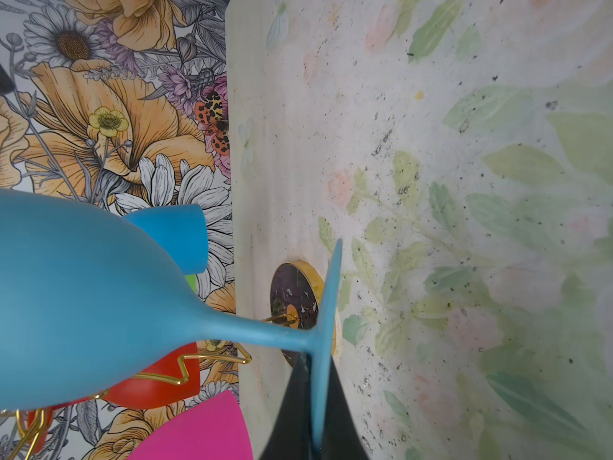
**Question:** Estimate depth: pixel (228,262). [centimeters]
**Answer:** 71.6 cm

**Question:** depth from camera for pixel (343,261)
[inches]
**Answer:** 12.7 in

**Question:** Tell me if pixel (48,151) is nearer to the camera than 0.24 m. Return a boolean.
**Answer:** false

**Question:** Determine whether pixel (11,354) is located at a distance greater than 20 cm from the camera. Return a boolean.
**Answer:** false

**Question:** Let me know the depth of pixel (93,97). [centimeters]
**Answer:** 54.9 cm

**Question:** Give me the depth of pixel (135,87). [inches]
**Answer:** 23.1 in

